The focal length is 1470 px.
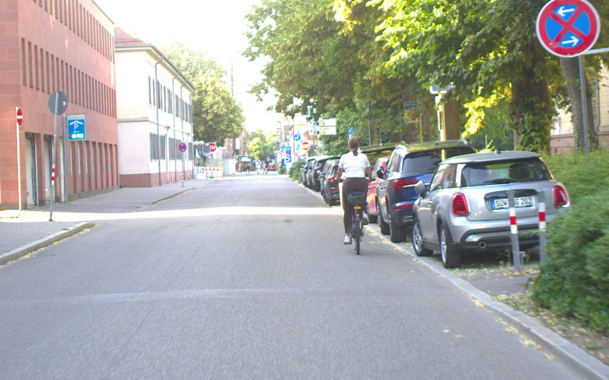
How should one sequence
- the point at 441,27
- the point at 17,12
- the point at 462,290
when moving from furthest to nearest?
the point at 17,12 > the point at 441,27 > the point at 462,290

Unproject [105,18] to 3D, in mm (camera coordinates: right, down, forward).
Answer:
(-9538, -8213, 70214)

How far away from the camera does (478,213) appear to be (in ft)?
60.1

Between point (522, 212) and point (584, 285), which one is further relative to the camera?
point (522, 212)

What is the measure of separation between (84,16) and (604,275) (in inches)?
2049

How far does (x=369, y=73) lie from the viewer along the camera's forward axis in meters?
51.6

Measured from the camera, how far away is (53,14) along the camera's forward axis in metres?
51.4

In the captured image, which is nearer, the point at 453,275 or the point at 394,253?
the point at 453,275

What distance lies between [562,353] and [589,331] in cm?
96

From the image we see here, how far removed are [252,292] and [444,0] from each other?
19.9 metres

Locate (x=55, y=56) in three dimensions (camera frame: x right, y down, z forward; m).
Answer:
(-8.83, -4.73, 51.92)

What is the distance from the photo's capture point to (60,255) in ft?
85.3

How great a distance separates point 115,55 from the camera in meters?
74.9

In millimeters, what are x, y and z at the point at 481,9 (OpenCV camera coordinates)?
(4125, -4187, 34154)

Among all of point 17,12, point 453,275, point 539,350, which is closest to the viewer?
point 539,350

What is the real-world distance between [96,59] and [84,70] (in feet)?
15.2

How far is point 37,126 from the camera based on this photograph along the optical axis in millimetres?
45668

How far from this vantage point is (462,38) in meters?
35.3

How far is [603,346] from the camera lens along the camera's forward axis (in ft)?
36.5

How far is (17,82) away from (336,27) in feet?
34.5

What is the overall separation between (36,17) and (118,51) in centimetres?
2911

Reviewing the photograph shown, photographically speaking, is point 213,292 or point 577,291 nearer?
point 577,291

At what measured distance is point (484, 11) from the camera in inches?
1169
